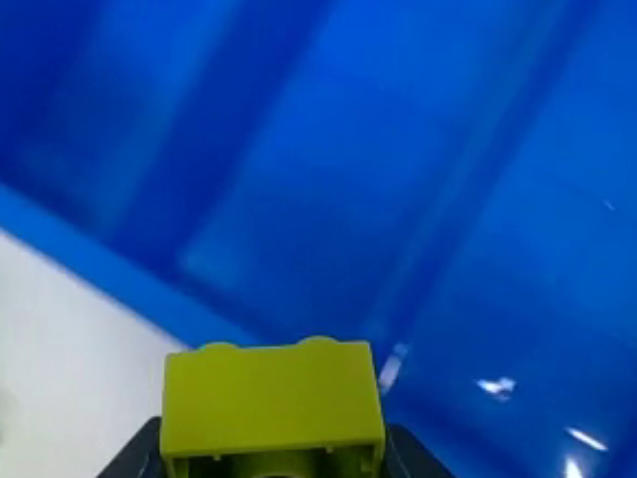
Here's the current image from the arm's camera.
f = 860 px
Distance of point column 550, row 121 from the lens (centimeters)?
Roughly 28.6 cm from the viewpoint.
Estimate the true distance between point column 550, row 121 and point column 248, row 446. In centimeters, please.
19.9 cm or so.
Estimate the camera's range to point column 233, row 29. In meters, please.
About 0.265 m.
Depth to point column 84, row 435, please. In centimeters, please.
It's roughly 30.3 cm from the lens.
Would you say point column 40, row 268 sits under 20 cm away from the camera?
No
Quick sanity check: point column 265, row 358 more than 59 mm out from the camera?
Yes
